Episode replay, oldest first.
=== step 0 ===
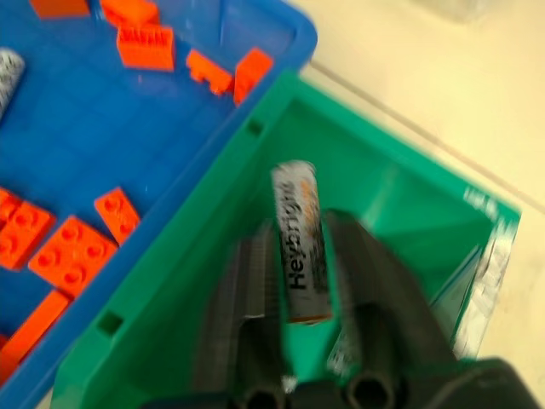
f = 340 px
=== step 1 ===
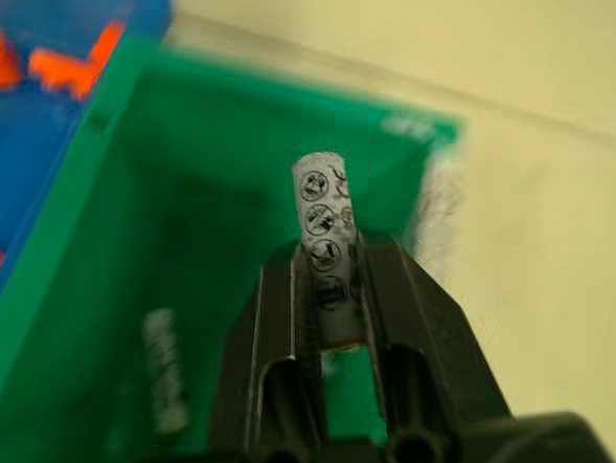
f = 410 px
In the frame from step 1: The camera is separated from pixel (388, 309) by 7 centimetres.
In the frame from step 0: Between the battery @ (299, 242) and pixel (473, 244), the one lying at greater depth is pixel (473, 244).
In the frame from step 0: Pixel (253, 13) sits 19 centimetres from the camera.
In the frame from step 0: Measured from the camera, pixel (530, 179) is 27 centimetres away.
